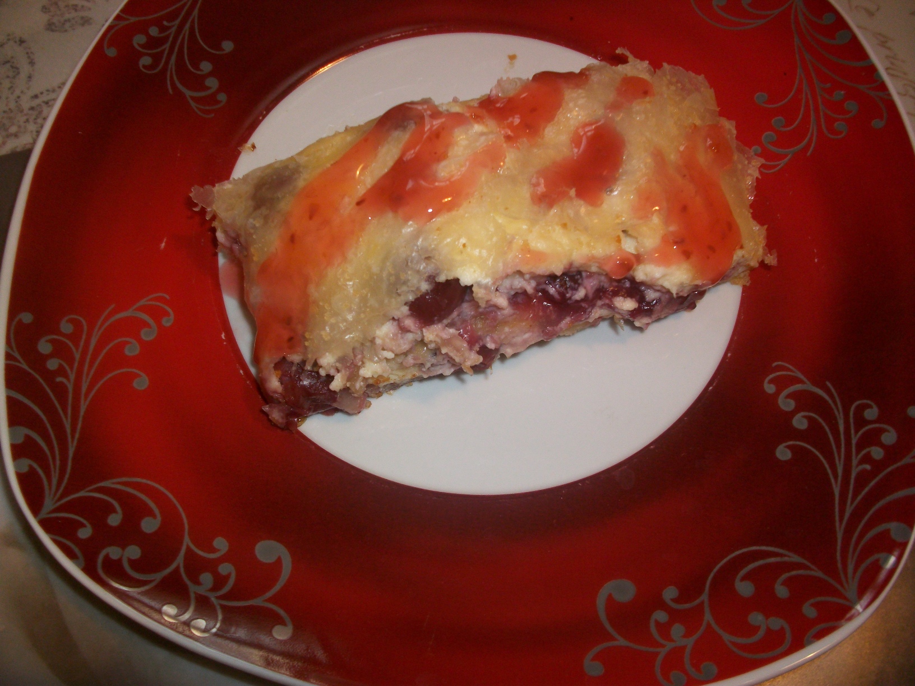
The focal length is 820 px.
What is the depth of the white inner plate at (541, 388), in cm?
24.6
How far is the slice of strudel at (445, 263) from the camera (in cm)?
22.3
